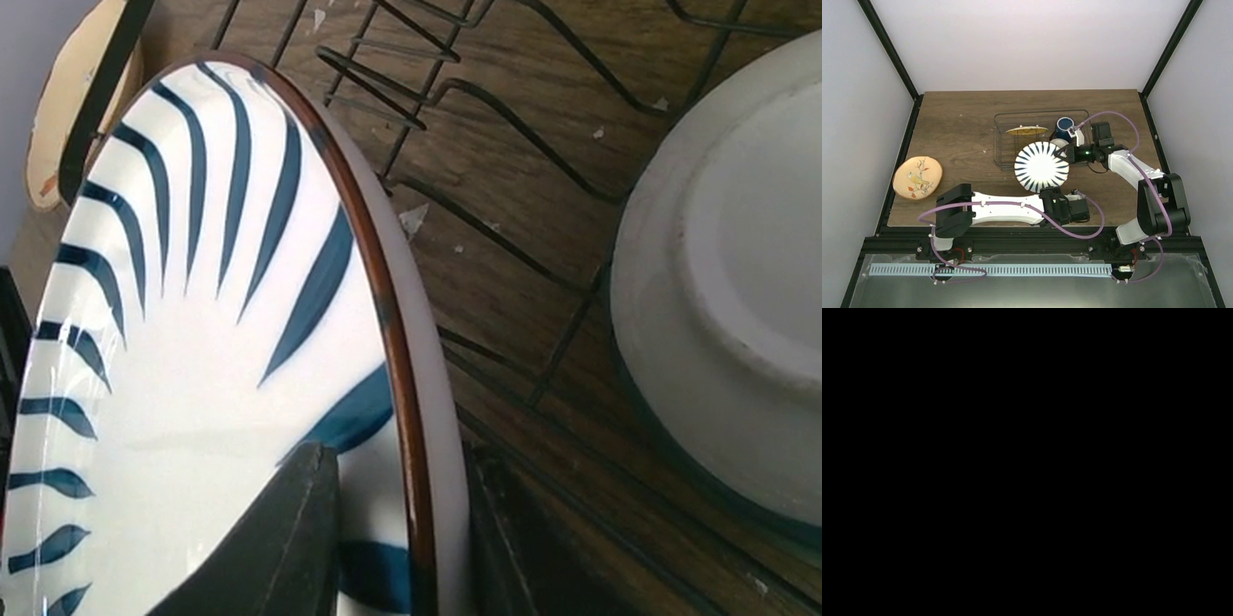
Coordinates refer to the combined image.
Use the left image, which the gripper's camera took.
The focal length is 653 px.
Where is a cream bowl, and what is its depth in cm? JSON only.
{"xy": [774, 317], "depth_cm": 10.6}
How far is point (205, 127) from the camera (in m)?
0.156
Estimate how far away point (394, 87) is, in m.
0.311
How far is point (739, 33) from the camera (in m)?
0.209
